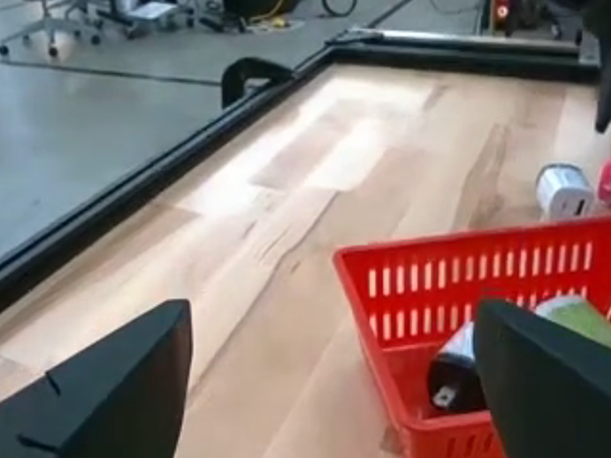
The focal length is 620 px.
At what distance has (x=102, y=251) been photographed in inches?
16.03

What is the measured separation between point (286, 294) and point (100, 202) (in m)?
0.162

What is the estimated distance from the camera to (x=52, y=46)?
3.829m

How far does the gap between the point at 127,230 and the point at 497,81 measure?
18.16 inches

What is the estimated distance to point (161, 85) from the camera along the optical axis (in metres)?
3.280

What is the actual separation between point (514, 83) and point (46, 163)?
220.0cm

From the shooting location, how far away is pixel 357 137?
22.20 inches

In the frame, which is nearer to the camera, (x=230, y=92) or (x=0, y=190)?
(x=230, y=92)

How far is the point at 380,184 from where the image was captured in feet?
1.584

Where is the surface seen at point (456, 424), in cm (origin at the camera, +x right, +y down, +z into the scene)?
(4.9, 6.4, 20.7)

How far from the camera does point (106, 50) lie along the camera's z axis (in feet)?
12.702

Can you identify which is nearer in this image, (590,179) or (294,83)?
(590,179)

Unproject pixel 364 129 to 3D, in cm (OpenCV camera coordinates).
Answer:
(5.5, -9.3, 58.2)

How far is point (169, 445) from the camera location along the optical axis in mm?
91

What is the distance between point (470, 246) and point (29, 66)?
394.5 cm

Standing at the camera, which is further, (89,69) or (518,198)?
(89,69)

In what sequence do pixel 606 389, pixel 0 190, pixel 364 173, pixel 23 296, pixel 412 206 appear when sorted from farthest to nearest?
pixel 0 190 > pixel 364 173 > pixel 412 206 > pixel 23 296 > pixel 606 389

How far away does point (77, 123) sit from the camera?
2842mm

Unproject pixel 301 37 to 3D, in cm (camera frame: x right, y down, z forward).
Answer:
(-2.9, -124.0, 398.7)

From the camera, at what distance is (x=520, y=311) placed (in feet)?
0.331

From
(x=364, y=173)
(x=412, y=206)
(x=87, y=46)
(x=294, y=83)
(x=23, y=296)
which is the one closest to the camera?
(x=23, y=296)

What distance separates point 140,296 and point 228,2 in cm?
430.4
